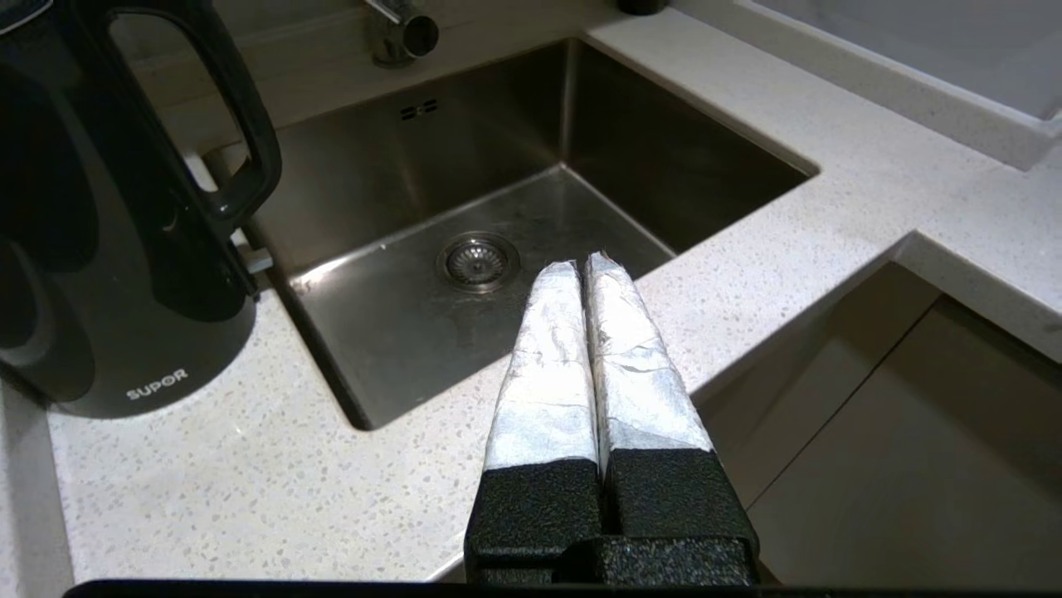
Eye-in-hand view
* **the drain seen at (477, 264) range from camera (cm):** 74.4
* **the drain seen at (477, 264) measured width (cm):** 11.3
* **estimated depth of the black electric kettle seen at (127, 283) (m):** 0.301
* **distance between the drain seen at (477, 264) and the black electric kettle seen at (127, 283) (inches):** 18.5
